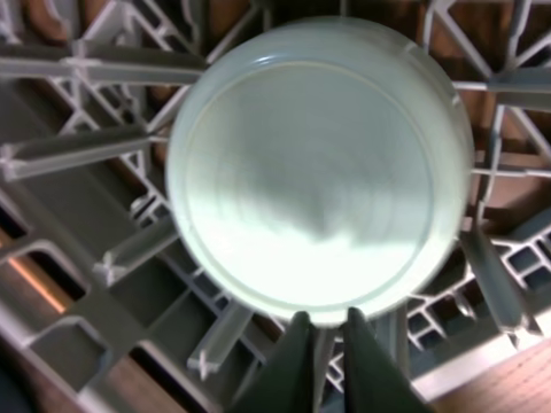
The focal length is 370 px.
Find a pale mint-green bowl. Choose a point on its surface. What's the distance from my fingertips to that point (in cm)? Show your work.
Where the fingertips would meet: pixel (319, 341), depth ≈ 9.5 cm
Pale mint-green bowl: pixel (317, 172), depth ≈ 11.2 cm
Ahead = object depth − fingertip depth = 11.2 − 9.5 = 1.7 cm
Right of the fingertips ≈ -0.1 cm
Down from the fingertips ≈ -4.5 cm
Total distance = √(ahead² + right² + down²) = √(1.7² + (-0.1)² + (-4.5)²) = 4.8 cm
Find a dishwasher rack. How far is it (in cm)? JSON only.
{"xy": [53, 162], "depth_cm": 15.0}
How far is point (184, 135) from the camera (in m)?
0.118
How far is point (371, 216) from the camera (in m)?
0.113
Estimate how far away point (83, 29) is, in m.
0.202
